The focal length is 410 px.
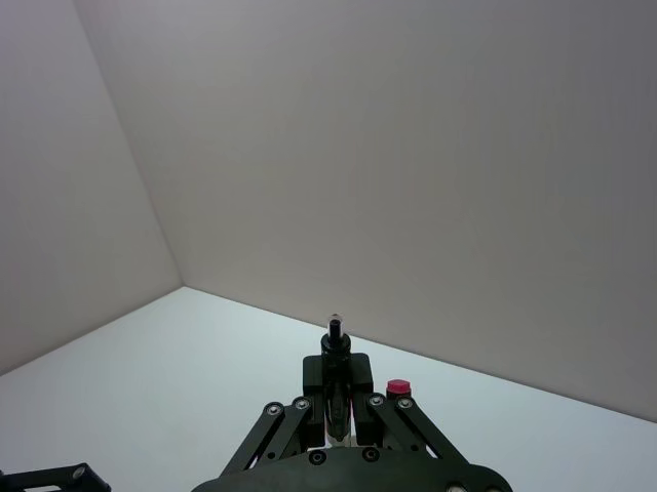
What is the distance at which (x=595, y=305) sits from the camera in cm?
34.3

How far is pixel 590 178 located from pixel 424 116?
0.148m

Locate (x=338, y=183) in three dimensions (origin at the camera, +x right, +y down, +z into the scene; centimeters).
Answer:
(1.4, -7.6, 48.9)

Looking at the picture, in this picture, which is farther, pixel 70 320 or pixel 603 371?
pixel 70 320

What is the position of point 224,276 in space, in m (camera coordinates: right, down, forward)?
(-0.204, 0.059, 0.806)

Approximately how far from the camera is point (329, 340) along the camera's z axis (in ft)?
0.532

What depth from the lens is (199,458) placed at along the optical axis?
449 millimetres

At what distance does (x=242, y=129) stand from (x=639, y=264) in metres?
0.474

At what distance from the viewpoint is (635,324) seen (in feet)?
1.073

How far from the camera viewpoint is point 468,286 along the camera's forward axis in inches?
16.69

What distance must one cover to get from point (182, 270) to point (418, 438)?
0.878 meters

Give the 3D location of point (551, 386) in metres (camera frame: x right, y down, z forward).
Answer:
(0.227, 0.142, 0.404)

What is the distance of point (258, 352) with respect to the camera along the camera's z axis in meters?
0.605

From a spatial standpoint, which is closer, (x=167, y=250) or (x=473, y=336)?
(x=473, y=336)

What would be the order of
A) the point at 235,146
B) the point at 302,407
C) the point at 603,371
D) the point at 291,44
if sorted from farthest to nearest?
the point at 235,146 > the point at 291,44 > the point at 603,371 > the point at 302,407

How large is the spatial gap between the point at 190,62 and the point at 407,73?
355mm

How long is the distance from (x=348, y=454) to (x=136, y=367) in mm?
636

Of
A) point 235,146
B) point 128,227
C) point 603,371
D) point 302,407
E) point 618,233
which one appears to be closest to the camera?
point 302,407

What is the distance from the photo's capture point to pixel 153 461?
46.0 centimetres

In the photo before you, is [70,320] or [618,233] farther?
[70,320]

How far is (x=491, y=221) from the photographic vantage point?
0.376 meters

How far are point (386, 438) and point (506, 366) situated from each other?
1.122ft

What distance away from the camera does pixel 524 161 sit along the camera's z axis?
333 millimetres
